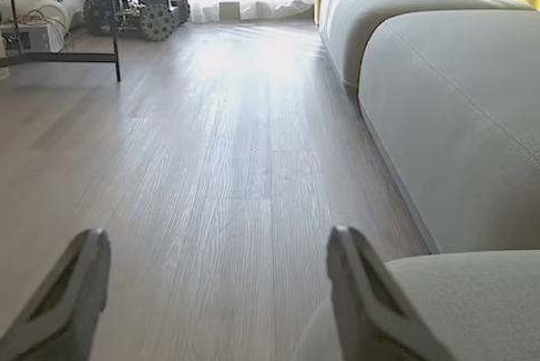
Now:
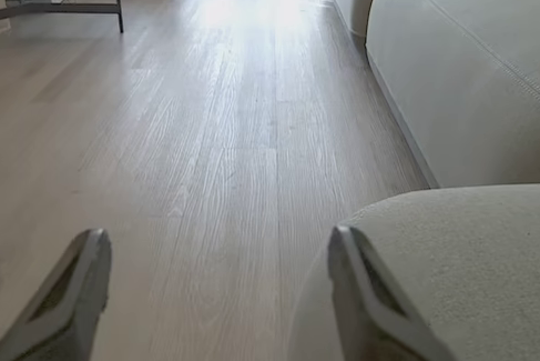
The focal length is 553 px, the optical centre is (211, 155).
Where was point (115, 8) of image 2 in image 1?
[113, 57]
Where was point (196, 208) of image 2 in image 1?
[191, 260]
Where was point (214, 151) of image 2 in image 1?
[209, 201]
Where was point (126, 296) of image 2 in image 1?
[119, 352]
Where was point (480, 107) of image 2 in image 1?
[471, 162]
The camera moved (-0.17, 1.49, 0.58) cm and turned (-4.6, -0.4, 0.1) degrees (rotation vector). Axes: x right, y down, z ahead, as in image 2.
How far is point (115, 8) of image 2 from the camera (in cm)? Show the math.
Match in image 1: (113, 57)
Lens distortion: small
Without the rotation = (113, 57) rotated by (4.6, 0.4, -0.1) degrees = (115, 11)
Parallax in y = 11 - 8 = 3 px, too small to triangulate
Depth by eye ~ 239.1 cm
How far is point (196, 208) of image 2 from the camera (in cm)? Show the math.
Match in image 1: (191, 260)
Lens distortion: small
Without the rotation = (191, 260) rotated by (4.6, 0.4, -0.1) degrees = (195, 215)
Parallax in y = 215 - 208 = 7 px, too small to triangulate
Depth by eye ~ 109.5 cm
